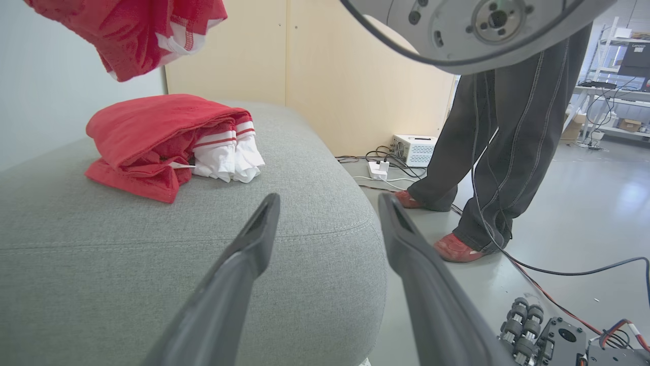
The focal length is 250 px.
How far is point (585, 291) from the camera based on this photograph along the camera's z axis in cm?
64.9

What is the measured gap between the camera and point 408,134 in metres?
1.64

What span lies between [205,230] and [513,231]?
110.3 centimetres

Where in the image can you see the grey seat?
(127,264)

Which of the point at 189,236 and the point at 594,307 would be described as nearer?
the point at 189,236

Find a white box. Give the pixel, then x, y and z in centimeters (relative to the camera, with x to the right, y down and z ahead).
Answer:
(414, 148), at (58.9, -31.3, 163.6)

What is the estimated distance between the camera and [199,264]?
0.714 ft

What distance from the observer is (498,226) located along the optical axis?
76.4 cm

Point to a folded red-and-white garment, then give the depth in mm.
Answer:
(157, 137), 228 mm

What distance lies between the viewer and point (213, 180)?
278 mm

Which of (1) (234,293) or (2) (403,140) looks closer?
(1) (234,293)

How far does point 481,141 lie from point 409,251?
0.90 meters

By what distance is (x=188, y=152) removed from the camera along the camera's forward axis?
279 millimetres

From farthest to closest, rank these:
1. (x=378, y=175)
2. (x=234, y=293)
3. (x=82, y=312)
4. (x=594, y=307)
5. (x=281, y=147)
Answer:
1. (x=378, y=175)
2. (x=594, y=307)
3. (x=281, y=147)
4. (x=82, y=312)
5. (x=234, y=293)

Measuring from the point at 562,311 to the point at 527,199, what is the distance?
1.027 ft

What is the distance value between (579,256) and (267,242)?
3.704 feet

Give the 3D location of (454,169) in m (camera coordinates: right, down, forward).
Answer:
(0.504, -0.104, 0.954)

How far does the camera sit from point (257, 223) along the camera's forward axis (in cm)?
9.6

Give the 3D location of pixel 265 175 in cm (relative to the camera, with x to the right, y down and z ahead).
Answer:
(-7.4, -2.5, 30.1)

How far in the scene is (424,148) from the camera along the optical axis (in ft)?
5.37
